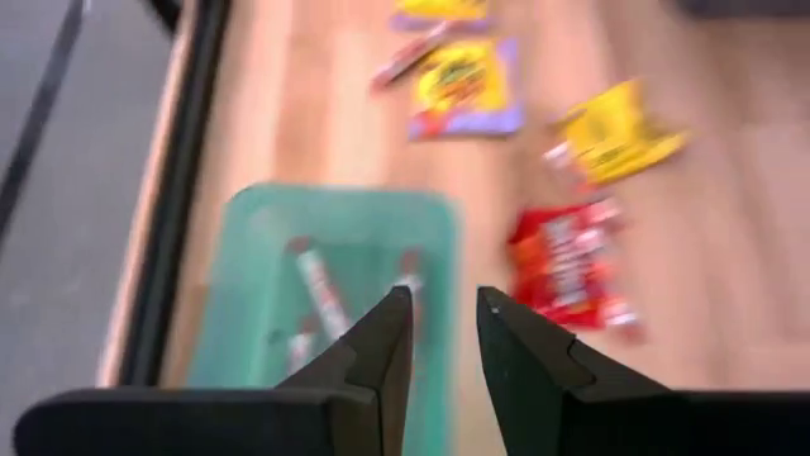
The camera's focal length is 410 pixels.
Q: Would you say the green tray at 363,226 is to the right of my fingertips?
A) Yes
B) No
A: B
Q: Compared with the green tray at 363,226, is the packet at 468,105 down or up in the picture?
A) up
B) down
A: A
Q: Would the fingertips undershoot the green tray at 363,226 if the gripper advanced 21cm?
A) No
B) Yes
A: A
